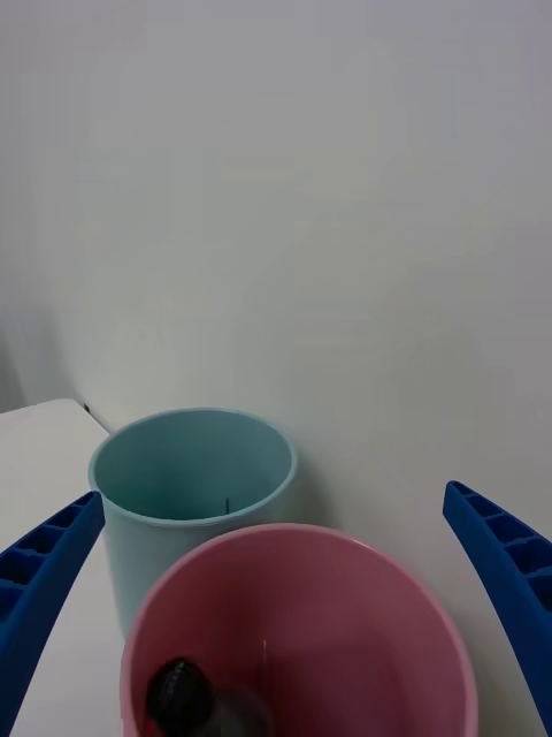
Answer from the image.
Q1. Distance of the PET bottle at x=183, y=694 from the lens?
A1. 22.5 cm

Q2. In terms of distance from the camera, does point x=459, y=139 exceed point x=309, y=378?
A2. No

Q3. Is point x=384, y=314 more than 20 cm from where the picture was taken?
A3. Yes

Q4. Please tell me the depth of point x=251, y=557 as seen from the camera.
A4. 29.5 cm

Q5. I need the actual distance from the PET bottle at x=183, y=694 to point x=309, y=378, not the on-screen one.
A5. 24.4 cm

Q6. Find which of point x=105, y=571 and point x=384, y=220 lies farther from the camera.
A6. Point x=105, y=571

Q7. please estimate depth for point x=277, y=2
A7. 32.1 cm

